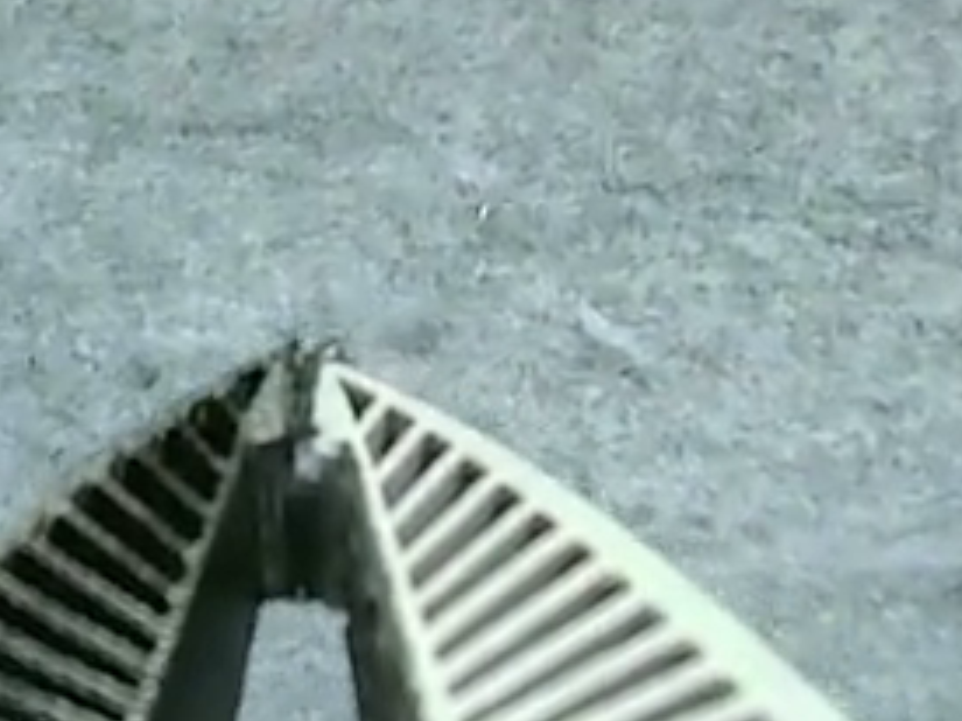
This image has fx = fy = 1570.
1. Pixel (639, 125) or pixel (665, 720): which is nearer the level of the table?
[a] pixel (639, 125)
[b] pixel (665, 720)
a
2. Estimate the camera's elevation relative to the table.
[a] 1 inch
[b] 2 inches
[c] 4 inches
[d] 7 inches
d
